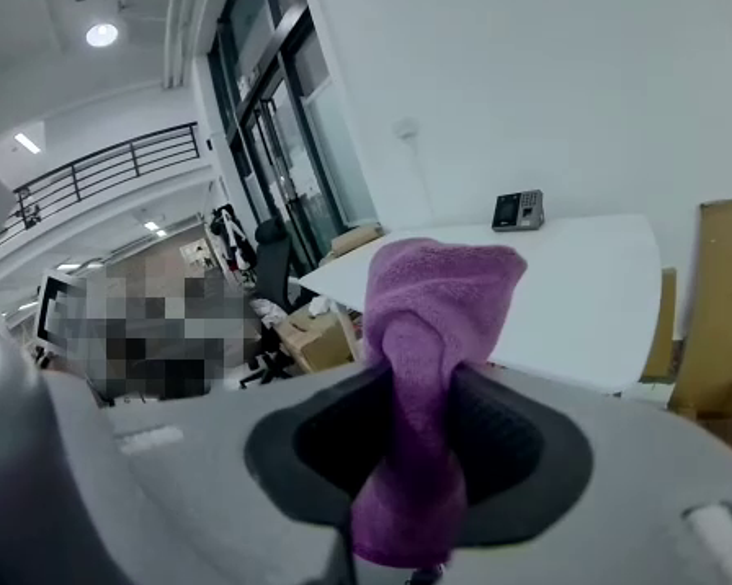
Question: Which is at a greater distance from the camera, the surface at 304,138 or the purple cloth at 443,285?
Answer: The surface at 304,138.

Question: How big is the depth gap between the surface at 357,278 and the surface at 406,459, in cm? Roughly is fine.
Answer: 75 centimeters.

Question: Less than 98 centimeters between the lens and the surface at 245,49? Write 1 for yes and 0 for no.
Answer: 0

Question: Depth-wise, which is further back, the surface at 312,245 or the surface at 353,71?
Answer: The surface at 312,245.

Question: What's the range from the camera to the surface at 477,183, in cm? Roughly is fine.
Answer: 87 centimeters.

